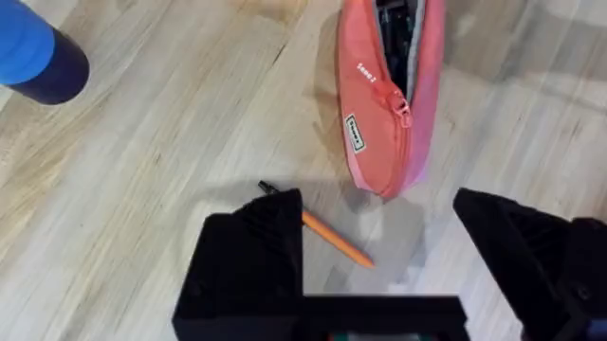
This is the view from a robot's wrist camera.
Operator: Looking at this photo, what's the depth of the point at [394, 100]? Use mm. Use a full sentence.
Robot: The distance from the camera to the point at [394, 100] is 291 millimetres.
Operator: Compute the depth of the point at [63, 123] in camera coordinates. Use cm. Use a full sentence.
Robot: The z-distance from the camera to the point at [63, 123] is 37.3 centimetres.
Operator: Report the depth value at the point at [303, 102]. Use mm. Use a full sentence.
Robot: The distance between the lens and the point at [303, 102] is 384 millimetres.
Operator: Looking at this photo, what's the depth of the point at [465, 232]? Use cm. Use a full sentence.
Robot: From the viewpoint of this photo, the point at [465, 232] is 36.8 centimetres away.
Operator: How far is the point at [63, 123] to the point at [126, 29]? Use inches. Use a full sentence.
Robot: A straight line from the point at [63, 123] to the point at [126, 29] would be 4.9 inches long.
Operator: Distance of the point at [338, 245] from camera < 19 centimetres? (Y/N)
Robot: N
